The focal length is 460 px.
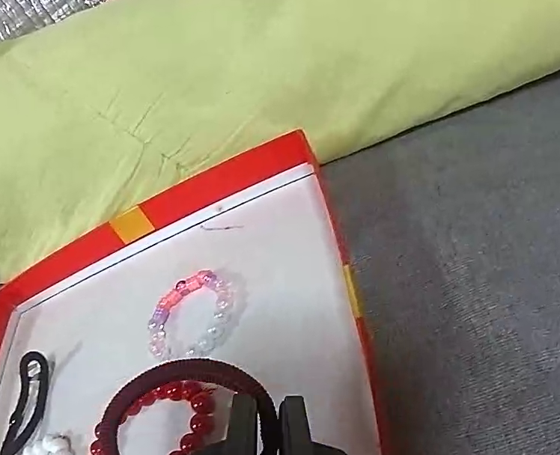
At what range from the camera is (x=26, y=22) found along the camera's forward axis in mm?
760

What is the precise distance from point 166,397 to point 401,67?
0.209 m

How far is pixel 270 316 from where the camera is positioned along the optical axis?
0.662 ft

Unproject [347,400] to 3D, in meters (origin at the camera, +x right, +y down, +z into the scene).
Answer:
(0.025, 0.062, 0.156)

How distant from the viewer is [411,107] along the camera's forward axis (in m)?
0.250

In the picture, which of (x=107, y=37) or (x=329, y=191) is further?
(x=107, y=37)

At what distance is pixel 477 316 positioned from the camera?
162mm

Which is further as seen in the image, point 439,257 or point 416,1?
point 416,1

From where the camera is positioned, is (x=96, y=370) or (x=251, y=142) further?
(x=251, y=142)

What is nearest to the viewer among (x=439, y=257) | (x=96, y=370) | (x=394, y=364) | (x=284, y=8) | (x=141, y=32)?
(x=394, y=364)

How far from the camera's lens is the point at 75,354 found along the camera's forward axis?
25.0 cm

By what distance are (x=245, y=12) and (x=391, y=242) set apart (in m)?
0.168

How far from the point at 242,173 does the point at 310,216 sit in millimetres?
53

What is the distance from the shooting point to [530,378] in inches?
5.33

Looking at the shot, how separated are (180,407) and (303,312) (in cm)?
6.8

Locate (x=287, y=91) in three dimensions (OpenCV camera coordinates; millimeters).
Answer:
(5, -80, 263)

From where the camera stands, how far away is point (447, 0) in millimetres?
227

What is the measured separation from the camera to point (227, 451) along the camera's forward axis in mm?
92

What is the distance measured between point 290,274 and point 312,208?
0.142 feet

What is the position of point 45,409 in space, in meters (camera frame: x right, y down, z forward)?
(-0.137, 0.103, 0.228)

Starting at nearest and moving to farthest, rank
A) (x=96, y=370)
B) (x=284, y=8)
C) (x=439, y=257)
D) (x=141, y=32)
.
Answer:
(x=439, y=257), (x=96, y=370), (x=284, y=8), (x=141, y=32)

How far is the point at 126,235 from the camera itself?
11.32 inches

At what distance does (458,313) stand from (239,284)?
108 mm
